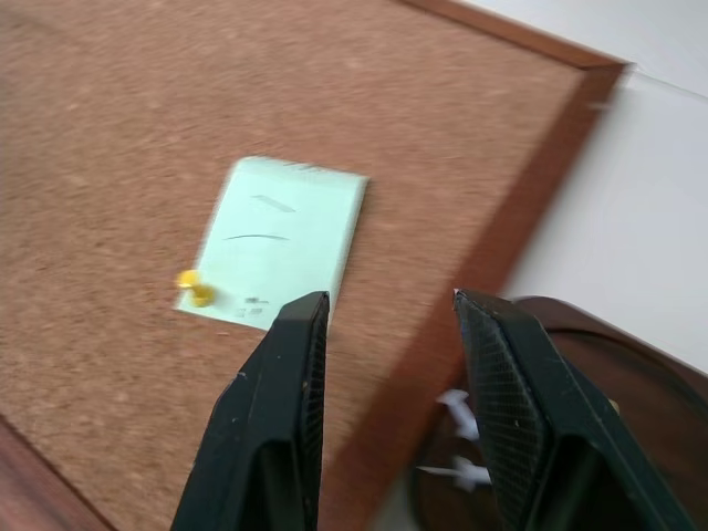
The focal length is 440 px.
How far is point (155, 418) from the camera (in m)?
0.12
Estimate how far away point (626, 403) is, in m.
0.13
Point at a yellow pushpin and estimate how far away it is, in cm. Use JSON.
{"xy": [188, 281], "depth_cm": 13.5}
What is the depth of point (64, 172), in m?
0.17
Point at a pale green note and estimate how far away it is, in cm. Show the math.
Location: (283, 220)
Edges: (210, 227), (344, 262)
Size in the image = √((344 − 210)² + (262 − 227)²) = 138 px
Physical size ≈ 5.1 cm
Depth = focal length × physical size ÷ size in the image = 440 × 5.1 ÷ 138 = 16.3 cm
